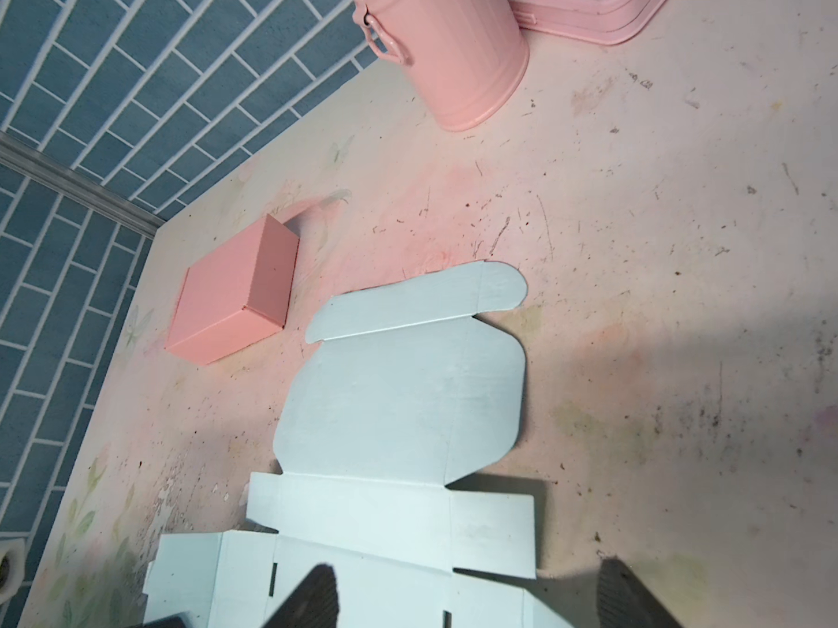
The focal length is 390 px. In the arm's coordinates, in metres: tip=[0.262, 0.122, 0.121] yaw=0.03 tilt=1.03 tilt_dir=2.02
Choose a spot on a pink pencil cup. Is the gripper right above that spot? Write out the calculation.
Pink pencil cup: pixel (457, 43)
Going straight down, the gripper lands at: (593, 567)
Gap right in the image ≈ -0.030 m
Gap up in the image ≈ 0.305 m
Image right, in the arm's axes = (cos(yaw), sin(yaw)) = (cos(0.03), sin(0.03)) = (1.000, 0.030)
Image up, in the arm's axes = (-sin(yaw), cos(yaw)) = (-0.030, 1.000)
Move = gap right × image right + gap up × image up = -0.030 × (1.000, 0.030) + 0.305 × (-0.030, 1.000) = (-0.039, 0.304) m
Target = tip + move = (0.262, 0.122) + (-0.039, 0.304) = (0.223, 0.426) m
Length of the move = √((-0.039)² + 0.304²) = 0.306 m
Lined up (within 0.02 m)? 0.306 ≥ 0.02, so no
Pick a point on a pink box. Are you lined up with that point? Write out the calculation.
Pink box: pixel (234, 298)
Going straight down, the gripper lands at: (593, 567)
Gap right in the image ≈ -0.293 m
Gap up in the image ≈ 0.212 m
Image right, in the arm's axes = (cos(yaw), sin(yaw)) = (cos(0.03), sin(0.03)) = (1.000, 0.030)
Image up, in the arm's axes = (-sin(yaw), cos(yaw)) = (-0.030, 1.000)
Move = gap right × image right + gap up × image up = -0.293 × (1.000, 0.030) + 0.212 × (-0.030, 1.000) = (-0.299, 0.203) m
Target = tip + move = (0.262, 0.122) + (-0.299, 0.203) = (-0.037, 0.325) m
Length of the move = √((-0.299)² + 0.203²) = 0.361 m
Lined up (within 0.02 m)? 0.361 ≥ 0.02, so no
